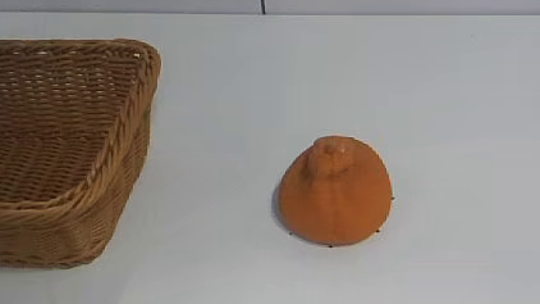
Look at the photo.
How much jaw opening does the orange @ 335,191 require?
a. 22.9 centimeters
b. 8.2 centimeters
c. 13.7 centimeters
b
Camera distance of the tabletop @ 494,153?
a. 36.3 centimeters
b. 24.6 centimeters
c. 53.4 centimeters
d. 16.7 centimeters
c
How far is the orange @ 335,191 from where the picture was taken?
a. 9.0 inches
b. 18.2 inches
b
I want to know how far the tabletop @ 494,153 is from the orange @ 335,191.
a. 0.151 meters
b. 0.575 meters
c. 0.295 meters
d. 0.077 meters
a
